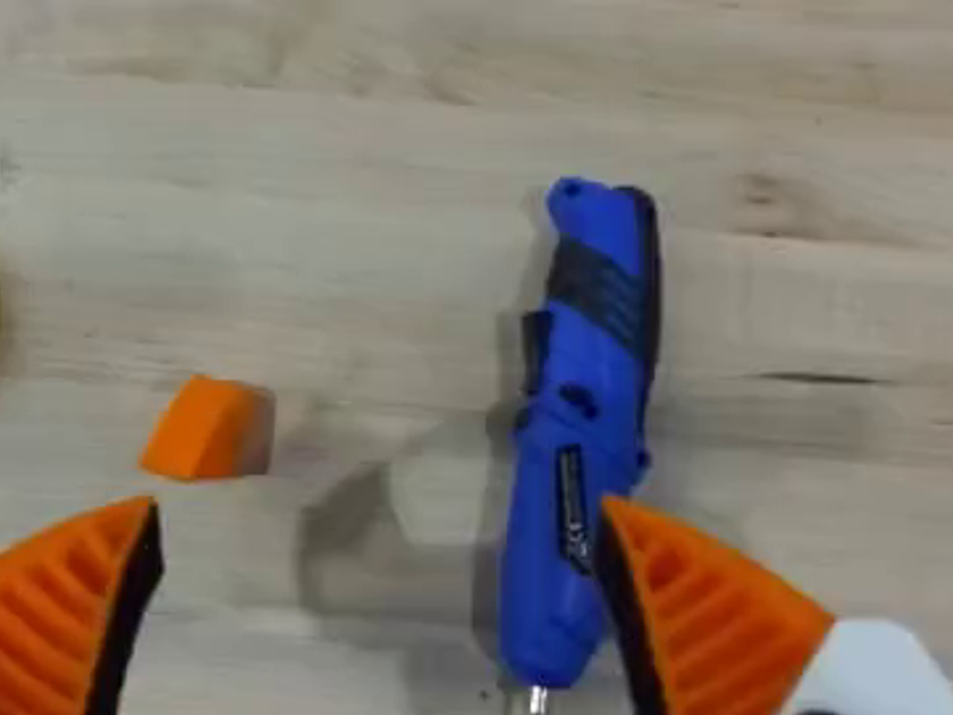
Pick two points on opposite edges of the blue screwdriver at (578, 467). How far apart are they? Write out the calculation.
Physical size ≈ 19.6 cm
Edges: (558, 686), (605, 185)
Size in pixels = √((605 − 558)² + (686 − 185)²) = 503 px
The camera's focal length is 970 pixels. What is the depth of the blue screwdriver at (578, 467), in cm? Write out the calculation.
Depth = focal length × physical size / size in pixels = 970 × 19.6 / 503 = 37.8 cm
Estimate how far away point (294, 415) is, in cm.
41.8
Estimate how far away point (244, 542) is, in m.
0.420
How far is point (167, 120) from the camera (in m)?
0.421
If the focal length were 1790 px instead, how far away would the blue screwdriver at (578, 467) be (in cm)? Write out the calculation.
Depth = focal length × physical size / size in pixels = 1790 × 19.6 / 503 = 69.7 cm
